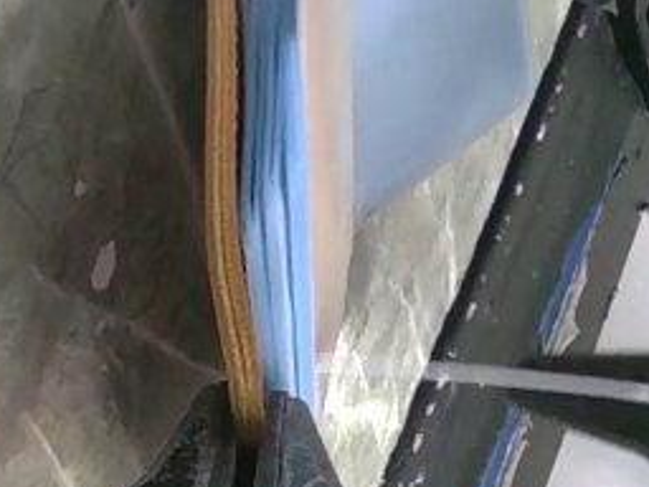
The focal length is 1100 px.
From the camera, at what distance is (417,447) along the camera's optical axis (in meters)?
0.31

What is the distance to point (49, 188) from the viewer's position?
0.562 ft

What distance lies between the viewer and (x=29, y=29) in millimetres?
162

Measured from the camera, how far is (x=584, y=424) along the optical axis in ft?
0.67

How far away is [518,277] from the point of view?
0.35 metres

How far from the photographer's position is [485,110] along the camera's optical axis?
23.9 centimetres

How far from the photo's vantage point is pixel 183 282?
0.20 m

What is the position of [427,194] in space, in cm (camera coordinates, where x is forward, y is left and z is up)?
(28.1, -2.6, 1.2)

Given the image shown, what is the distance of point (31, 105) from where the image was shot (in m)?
0.17

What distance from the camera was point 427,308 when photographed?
29.5cm

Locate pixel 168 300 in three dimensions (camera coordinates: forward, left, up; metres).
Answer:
(0.202, 0.029, -0.011)

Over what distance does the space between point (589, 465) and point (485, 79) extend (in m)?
0.26

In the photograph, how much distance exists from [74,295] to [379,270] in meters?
0.10

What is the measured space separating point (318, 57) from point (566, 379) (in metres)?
0.09

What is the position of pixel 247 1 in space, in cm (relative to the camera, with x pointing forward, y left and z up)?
(14.9, 1.0, 3.3)

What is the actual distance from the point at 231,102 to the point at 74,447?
0.08m
